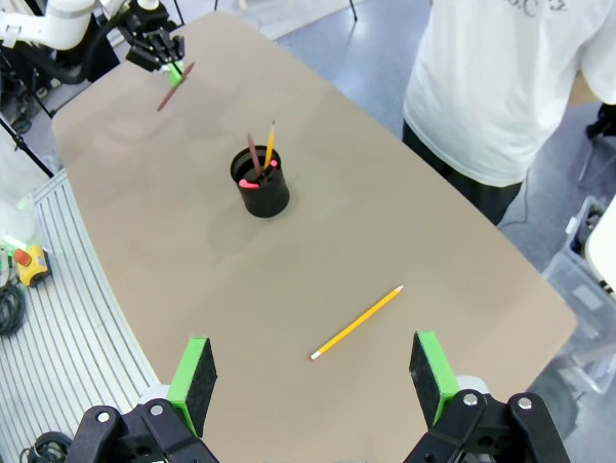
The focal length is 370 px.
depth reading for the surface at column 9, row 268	76.4 cm.
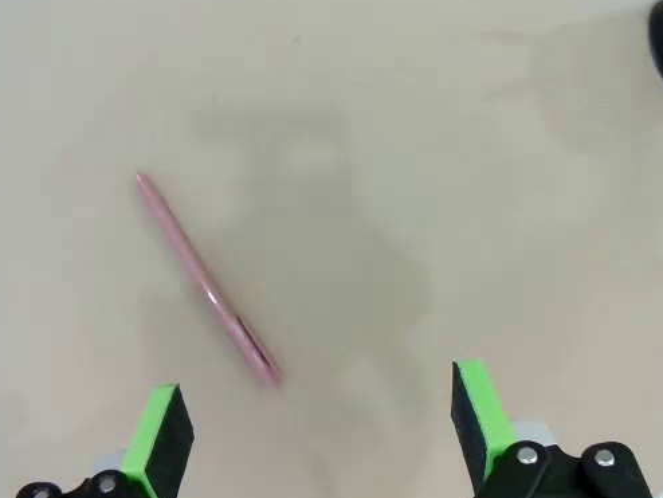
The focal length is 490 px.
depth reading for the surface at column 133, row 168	25.7 cm.
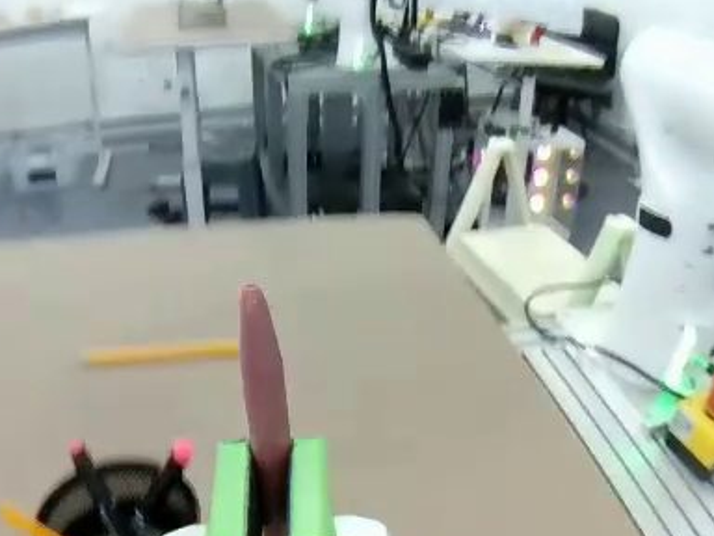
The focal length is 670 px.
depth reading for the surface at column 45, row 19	289.0 cm.
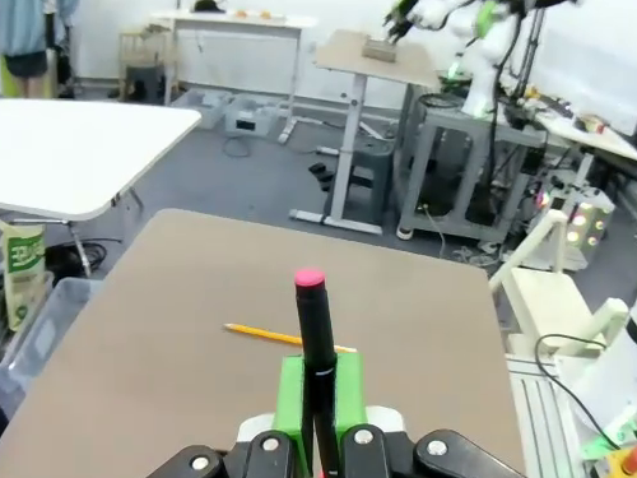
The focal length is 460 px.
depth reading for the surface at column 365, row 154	248.5 cm.
